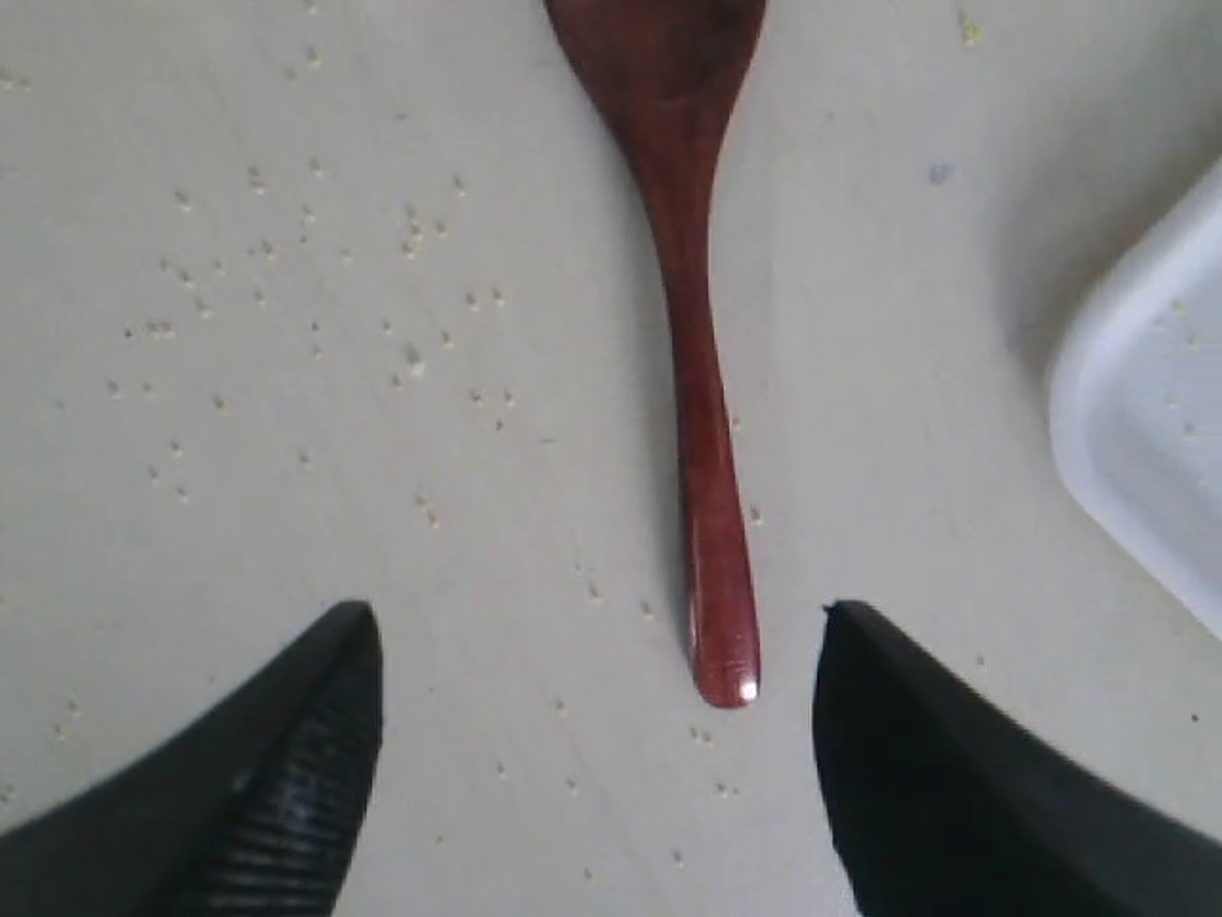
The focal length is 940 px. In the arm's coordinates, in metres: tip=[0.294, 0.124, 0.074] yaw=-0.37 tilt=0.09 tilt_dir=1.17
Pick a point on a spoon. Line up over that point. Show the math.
Spoon: pixel (659, 65)
Spot straight below the gripper: (598, 466)
Gap right in the image ≈ 0.009 m
Gap up in the image ≈ 0.079 m
Image right, in the arm's axes = (cos(yaw), sin(yaw)) = (cos(-0.37), sin(-0.37)) = (0.932, -0.362)
Image up, in the arm's axes = (-sin(yaw), cos(yaw)) = (0.362, 0.932)
Move = gap right · image right + gap up · image up = 0.009 · (0.932, -0.362) + 0.079 · (0.362, 0.932) = (0.037, 0.070) m
Target = tip + move = (0.294, 0.124) + (0.037, 0.070) = (0.331, 0.194) m
Distance to move = √(0.037² + 0.070²) = 0.079 m
Lined up to begin with (within 0.02 m)? 0.079 ≥ 0.02, so no
